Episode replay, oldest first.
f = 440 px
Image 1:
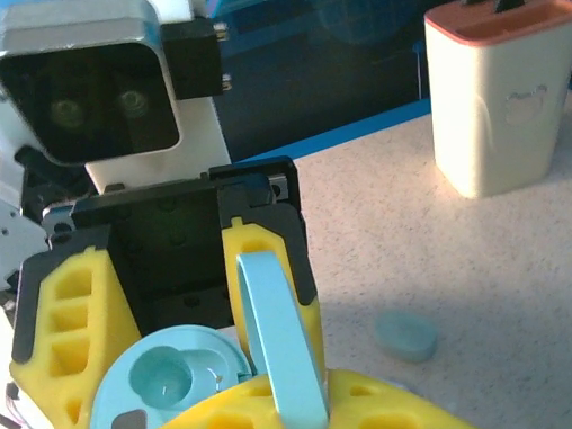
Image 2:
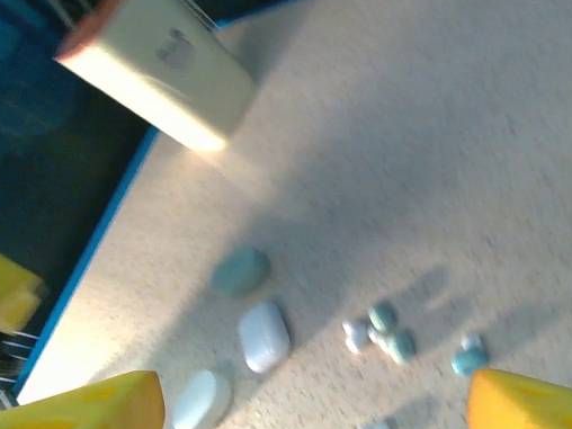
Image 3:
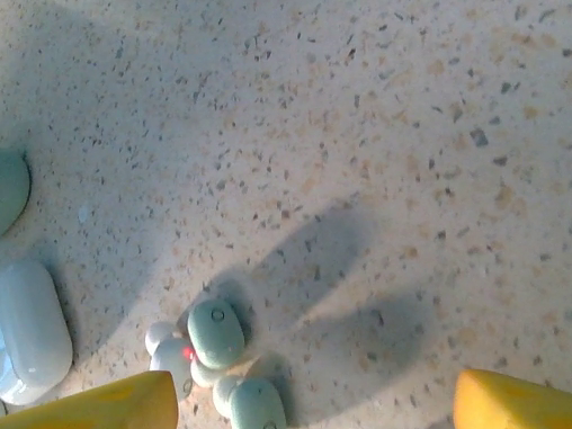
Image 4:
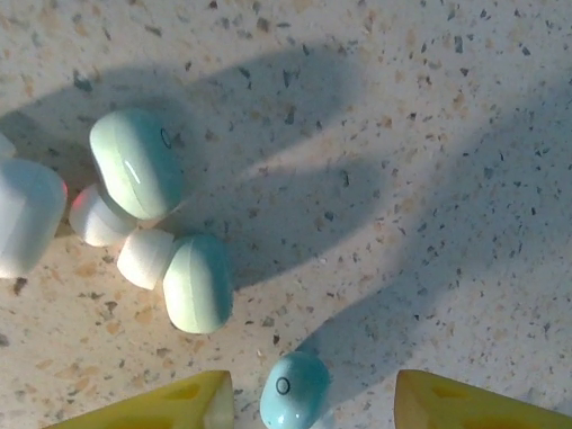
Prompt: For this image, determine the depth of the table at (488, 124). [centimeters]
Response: From the lens, the table at (488, 124) is about 13.3 cm away.

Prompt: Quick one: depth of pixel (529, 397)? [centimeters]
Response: Measured from the camera, pixel (529, 397) is 16.6 cm away.

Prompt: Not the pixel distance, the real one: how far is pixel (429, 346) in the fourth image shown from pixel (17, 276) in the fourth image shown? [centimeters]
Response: Measured in 3D, the distance from pixel (429, 346) in the fourth image shown to pixel (17, 276) in the fourth image shown is 11.5 cm.

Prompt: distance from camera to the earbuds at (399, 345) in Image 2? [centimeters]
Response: The earbuds at (399, 345) in Image 2 lies at roughly 29.8 cm from the camera.

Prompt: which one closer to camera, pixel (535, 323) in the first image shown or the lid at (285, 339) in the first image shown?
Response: Checking pixel (535, 323) in the first image shown against the lid at (285, 339) in the first image shown, the one with less depth is the lid at (285, 339) in the first image shown.

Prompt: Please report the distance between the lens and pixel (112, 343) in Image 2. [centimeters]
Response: The z-distance from the camera to pixel (112, 343) in Image 2 is 56.2 cm.

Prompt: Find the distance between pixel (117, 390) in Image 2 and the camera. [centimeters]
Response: Seen from the camera, pixel (117, 390) in Image 2 lies at a depth of 8.1 cm.

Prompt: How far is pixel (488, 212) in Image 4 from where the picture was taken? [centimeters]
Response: The camera sees pixel (488, 212) in Image 4 at a depth of 14.0 cm.

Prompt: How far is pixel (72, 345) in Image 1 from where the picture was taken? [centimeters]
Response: Measured from the camera, pixel (72, 345) in Image 1 is 12.2 cm away.

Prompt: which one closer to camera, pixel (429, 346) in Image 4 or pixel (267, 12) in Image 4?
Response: Of the two, pixel (429, 346) in Image 4 and pixel (267, 12) in Image 4, the one nearest the camera is pixel (267, 12) in Image 4.

